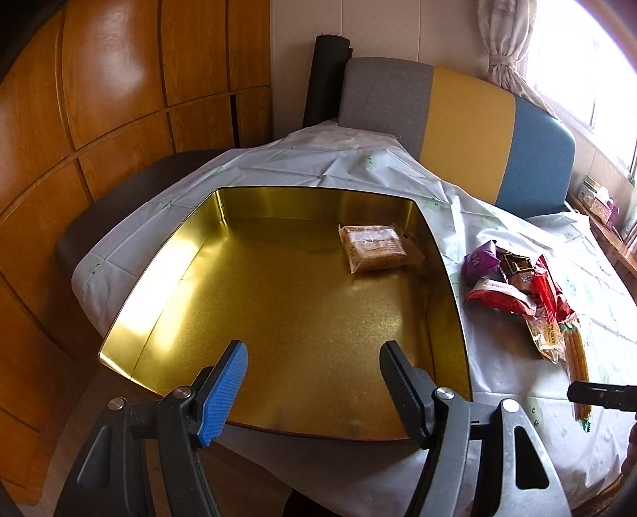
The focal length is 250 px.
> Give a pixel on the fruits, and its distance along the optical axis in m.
fruits not visible
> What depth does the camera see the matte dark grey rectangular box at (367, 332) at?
not in the image
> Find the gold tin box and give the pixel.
(167, 274)
